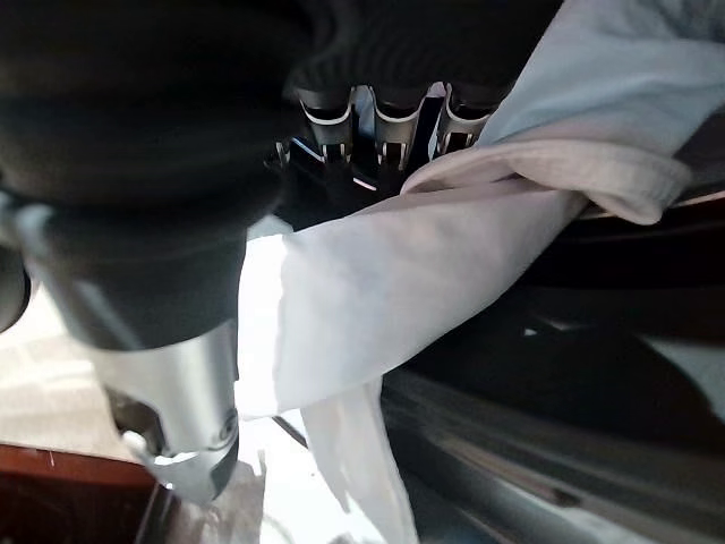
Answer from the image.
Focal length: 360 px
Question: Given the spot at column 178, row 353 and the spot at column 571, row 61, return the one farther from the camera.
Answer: the spot at column 571, row 61

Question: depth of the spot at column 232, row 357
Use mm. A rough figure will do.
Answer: 80mm

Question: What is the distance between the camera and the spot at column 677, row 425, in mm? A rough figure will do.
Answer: 105mm

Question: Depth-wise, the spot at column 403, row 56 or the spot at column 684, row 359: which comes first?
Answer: the spot at column 403, row 56

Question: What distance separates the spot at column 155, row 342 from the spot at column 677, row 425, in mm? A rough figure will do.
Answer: 143mm

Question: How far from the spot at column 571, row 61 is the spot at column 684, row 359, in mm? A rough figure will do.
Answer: 109mm

